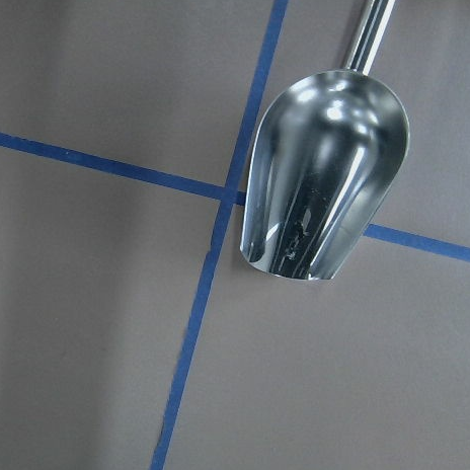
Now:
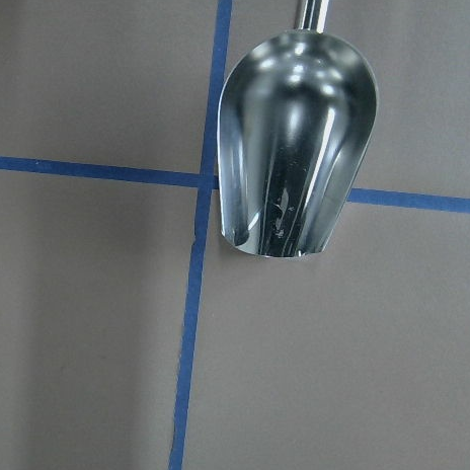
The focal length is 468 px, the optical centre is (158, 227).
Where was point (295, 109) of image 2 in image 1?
[327, 141]
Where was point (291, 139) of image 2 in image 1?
[318, 168]
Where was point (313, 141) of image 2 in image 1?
[339, 173]
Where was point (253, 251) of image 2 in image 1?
[265, 269]
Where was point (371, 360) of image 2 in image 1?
[357, 384]
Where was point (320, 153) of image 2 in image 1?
[344, 186]
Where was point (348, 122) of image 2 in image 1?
[376, 161]
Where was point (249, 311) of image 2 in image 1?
[251, 324]
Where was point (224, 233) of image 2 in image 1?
[241, 247]
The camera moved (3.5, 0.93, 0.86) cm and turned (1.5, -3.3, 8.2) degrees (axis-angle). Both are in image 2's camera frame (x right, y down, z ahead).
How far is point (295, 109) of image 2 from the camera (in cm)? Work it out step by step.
In image 1: (327, 141)
Lens distortion: small
With the camera's turn undone = (327, 141) rotated by (-1.5, 3.3, -8.2) degrees = (344, 126)
Shift in x = 344 - 295 = 49 px
Pixels from centre = 344 - 158 = 186 px
Depth = (focal length × move right - pixels from centre × move ahead) / shift = (468 × 3.5 - 186 × 0.86) / 49 = (1638 - 159.96) / 49 = 1478.04 / 49 = 30.2 cm
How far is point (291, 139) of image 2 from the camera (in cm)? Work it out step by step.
In image 1: (318, 168)
Lens distortion: small
With the camera's turn undone = (318, 168) rotated by (-1.5, 3.3, -8.2) degrees = (339, 155)
Shift in x = 339 - 291 = 48 px
Pixels from centre = 339 - 158 = 181 px
Depth = (focal length × move right - pixels from centre × move ahead) / shift = (468 × 3.5 - 181 × 0.86) / 48 = (1638 - 155.66) / 48 = 1482.34 / 48 = 30.9 cm
